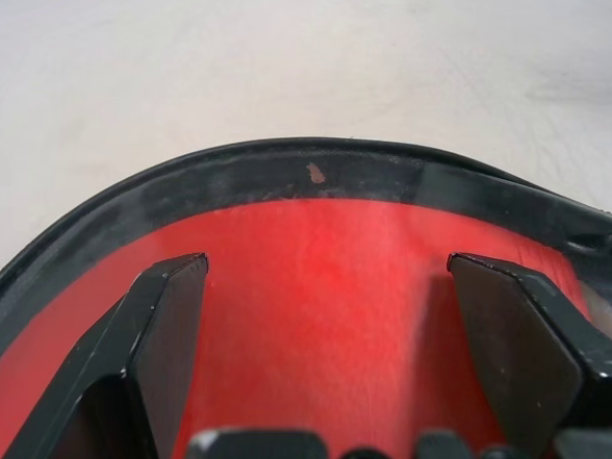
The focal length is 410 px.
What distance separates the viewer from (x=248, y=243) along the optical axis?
0.120 metres

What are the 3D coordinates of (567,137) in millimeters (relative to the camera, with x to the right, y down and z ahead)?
(116, -41, 185)

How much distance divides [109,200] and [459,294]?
10.7cm

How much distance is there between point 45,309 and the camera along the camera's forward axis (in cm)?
10.8

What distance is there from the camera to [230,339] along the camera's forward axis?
0.101 meters

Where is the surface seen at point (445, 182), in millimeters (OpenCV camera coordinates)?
(43, -14, 127)

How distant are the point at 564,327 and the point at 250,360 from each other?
65 millimetres

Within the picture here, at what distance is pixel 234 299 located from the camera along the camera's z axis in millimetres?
108

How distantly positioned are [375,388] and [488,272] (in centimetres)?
3.5

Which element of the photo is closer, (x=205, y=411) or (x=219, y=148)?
(x=205, y=411)

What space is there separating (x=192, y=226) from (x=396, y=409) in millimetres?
78

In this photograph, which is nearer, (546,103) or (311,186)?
(311,186)

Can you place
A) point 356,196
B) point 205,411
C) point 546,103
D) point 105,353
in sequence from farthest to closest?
point 546,103
point 356,196
point 205,411
point 105,353

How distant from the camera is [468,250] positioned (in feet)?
0.372

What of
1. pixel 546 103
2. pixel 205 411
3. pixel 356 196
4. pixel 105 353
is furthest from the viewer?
pixel 546 103

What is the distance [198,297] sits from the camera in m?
0.096

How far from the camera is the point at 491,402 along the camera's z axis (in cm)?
8.0

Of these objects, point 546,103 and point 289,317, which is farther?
point 546,103

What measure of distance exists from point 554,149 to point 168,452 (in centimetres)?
18.7

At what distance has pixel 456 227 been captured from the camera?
0.394ft

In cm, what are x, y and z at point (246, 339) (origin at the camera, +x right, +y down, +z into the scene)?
(-1.5, 2.7, 10.1)

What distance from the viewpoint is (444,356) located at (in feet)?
0.313
